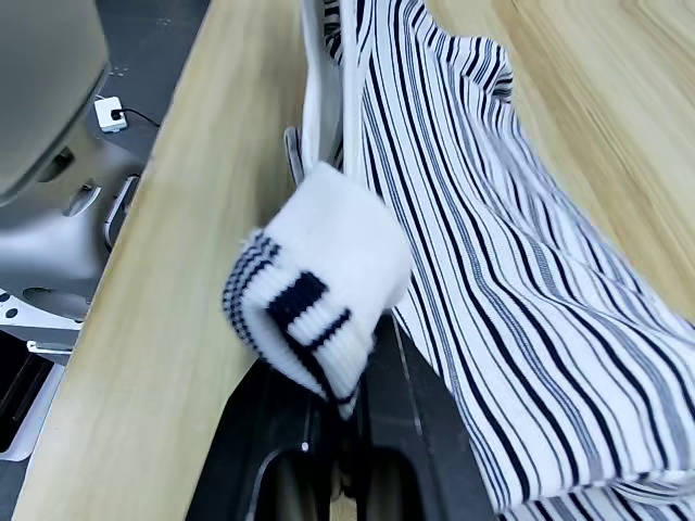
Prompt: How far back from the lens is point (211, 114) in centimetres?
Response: 26.5 centimeters

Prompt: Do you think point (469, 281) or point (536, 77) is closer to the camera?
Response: point (469, 281)

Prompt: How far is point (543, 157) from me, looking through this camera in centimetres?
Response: 26.1 centimeters

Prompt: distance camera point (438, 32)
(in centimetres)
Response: 29.8 centimeters

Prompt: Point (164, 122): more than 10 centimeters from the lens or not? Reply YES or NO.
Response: YES

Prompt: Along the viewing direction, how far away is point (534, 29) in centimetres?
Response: 38.4 centimeters

